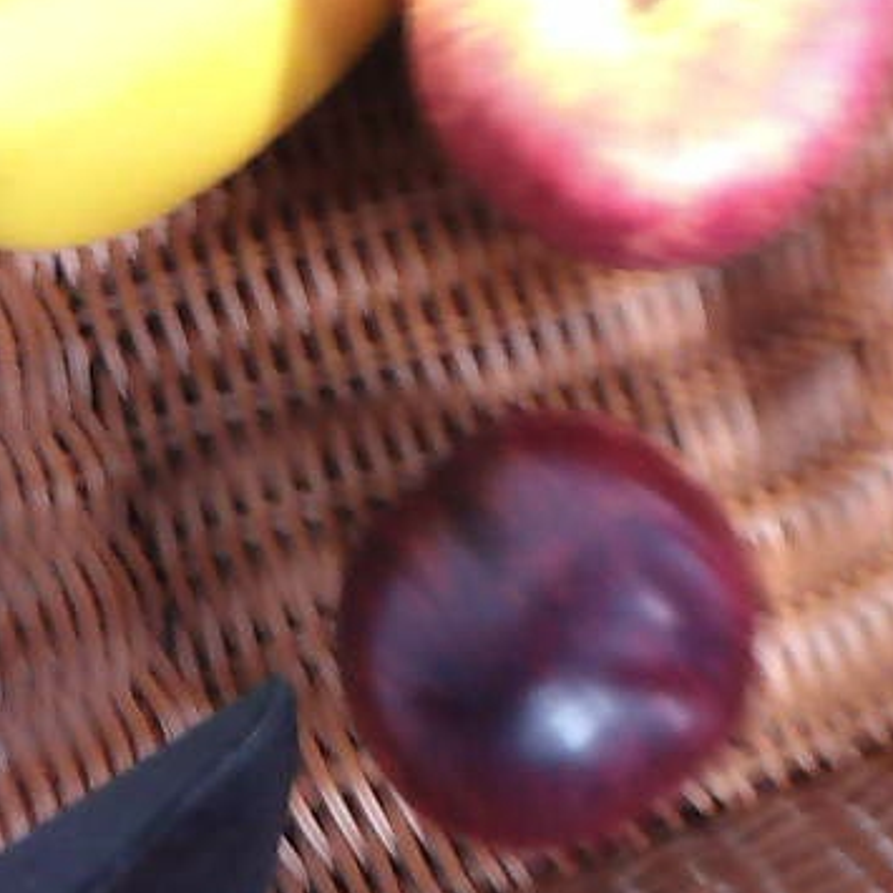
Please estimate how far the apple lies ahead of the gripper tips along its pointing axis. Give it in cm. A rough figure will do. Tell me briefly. About 5 cm along the axis.
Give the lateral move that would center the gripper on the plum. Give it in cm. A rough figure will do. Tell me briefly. Roughly 1 cm to the left for the plum.
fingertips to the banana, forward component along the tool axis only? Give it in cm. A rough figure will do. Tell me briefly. 5 cm or so.
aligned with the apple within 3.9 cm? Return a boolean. false
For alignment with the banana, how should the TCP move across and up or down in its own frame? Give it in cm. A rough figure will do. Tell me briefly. Roughly 6 cm to the left and 6 cm up.
